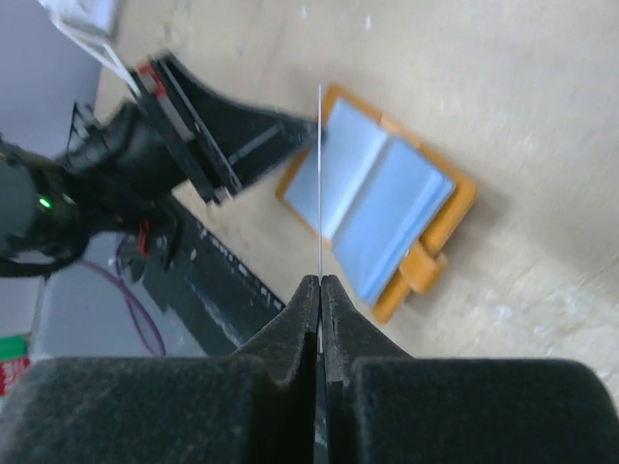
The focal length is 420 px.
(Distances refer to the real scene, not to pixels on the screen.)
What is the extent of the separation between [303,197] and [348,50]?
0.116 metres

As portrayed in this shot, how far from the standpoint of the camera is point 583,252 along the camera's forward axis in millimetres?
208

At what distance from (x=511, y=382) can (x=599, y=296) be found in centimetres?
21.5

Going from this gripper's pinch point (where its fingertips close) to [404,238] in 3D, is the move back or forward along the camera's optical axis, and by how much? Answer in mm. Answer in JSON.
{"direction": "forward", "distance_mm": 96}

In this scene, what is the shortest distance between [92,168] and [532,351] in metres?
0.284

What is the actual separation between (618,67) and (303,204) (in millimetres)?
217

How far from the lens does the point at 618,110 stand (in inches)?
7.77

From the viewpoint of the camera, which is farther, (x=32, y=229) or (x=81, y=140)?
(x=81, y=140)

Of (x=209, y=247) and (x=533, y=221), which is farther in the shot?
(x=209, y=247)

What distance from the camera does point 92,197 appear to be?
27.3 centimetres

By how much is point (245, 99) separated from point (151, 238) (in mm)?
215

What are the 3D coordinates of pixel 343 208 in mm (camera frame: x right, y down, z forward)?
(25, -17, 308)

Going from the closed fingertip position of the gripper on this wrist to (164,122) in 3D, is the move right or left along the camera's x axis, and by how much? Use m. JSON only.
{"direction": "left", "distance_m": 0.092}

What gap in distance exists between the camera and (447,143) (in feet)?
0.851

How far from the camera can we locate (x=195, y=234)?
45.7 cm

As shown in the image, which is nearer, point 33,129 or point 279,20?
point 279,20

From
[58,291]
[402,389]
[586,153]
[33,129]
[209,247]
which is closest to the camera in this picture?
[402,389]

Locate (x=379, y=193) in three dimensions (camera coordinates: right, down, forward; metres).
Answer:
(0.046, -0.025, 0.272)

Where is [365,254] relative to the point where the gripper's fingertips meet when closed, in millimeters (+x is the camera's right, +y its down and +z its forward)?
(32, -3, 122)

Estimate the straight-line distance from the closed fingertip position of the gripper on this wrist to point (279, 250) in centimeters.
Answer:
22.3

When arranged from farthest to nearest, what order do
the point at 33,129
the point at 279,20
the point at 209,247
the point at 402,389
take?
the point at 33,129, the point at 209,247, the point at 279,20, the point at 402,389

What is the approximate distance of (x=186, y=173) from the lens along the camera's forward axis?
0.887ft

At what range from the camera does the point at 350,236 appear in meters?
0.291

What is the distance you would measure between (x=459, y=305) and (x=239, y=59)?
12.00 inches

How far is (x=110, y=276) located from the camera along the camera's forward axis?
0.605 metres

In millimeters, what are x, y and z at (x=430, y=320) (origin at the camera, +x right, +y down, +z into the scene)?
(79, 57, 268)

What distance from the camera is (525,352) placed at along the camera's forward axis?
0.228 m
